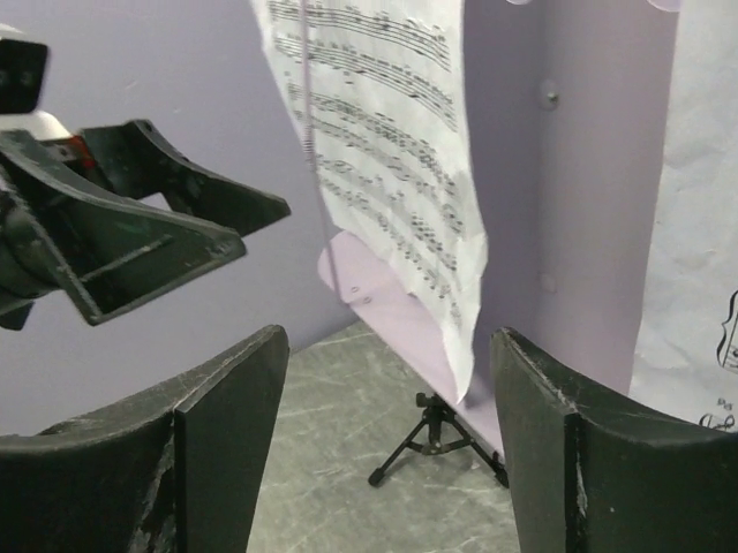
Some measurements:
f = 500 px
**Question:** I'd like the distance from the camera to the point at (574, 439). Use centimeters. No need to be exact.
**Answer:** 7 centimeters.

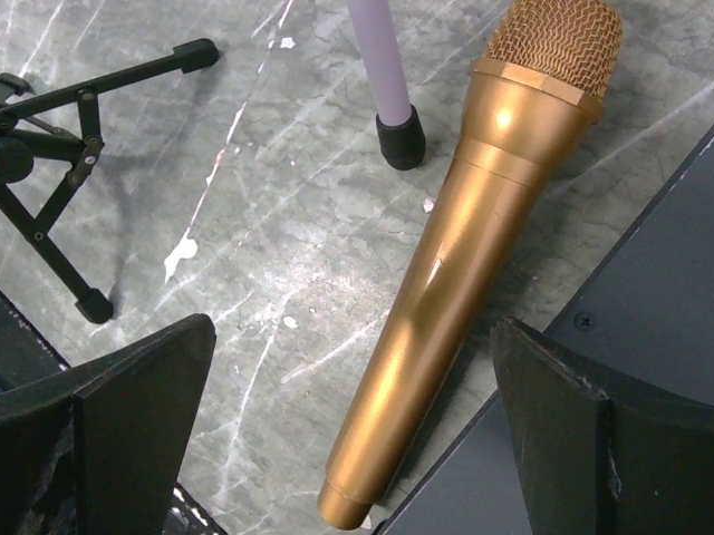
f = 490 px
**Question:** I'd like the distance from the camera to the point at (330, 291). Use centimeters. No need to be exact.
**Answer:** 24 centimeters.

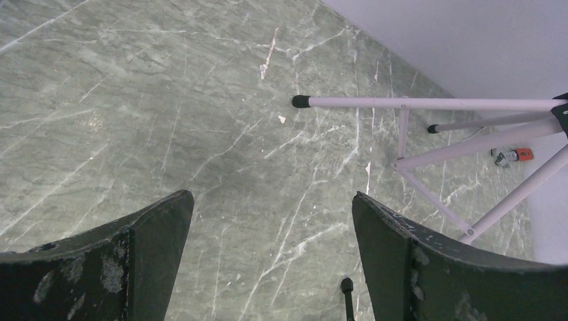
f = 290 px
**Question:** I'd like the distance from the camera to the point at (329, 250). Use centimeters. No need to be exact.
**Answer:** 42 centimeters.

